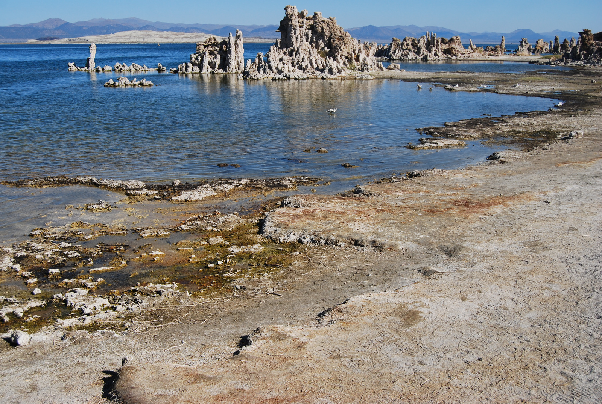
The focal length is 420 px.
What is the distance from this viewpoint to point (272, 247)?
40.3 ft

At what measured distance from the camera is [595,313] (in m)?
8.33

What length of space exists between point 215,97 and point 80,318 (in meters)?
44.4

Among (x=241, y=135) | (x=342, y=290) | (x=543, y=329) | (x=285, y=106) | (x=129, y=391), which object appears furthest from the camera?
(x=285, y=106)

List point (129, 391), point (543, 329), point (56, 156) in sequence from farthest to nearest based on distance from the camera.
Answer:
point (56, 156) → point (543, 329) → point (129, 391)

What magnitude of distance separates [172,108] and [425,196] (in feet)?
104

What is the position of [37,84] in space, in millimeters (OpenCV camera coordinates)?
(-38321, -17175, 61219)

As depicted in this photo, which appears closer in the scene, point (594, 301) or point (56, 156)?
point (594, 301)

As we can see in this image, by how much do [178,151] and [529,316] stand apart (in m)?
20.8

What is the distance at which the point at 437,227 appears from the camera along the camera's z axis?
1295cm

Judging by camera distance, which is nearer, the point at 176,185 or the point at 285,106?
the point at 176,185

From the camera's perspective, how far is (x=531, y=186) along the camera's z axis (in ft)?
55.4

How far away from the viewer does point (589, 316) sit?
8.22 meters

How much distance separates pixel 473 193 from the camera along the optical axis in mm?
16453

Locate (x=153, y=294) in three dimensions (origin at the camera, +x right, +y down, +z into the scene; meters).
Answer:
(-3.38, 2.12, 9.63)

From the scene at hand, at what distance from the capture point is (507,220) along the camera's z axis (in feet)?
43.8

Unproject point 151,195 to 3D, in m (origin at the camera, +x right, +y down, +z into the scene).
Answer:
(-6.02, -0.28, 16.97)

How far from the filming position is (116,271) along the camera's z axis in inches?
430

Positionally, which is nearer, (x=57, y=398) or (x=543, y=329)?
(x=57, y=398)

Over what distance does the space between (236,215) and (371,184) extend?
677cm

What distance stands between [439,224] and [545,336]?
230 inches

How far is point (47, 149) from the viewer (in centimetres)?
2427

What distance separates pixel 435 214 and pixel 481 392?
838 cm
